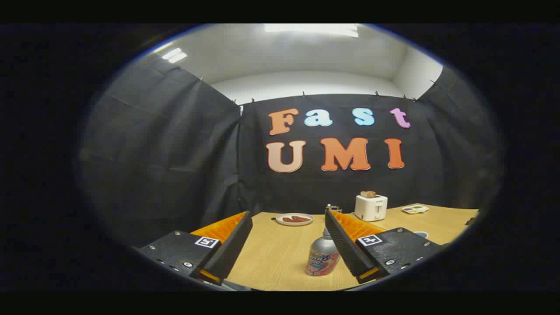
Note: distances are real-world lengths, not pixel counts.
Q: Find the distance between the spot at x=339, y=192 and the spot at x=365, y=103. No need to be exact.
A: 761 millimeters
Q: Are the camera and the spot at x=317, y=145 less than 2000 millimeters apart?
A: yes
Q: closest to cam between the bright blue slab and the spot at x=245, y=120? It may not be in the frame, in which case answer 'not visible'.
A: not visible
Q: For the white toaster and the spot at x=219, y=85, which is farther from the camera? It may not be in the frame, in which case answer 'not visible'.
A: the spot at x=219, y=85
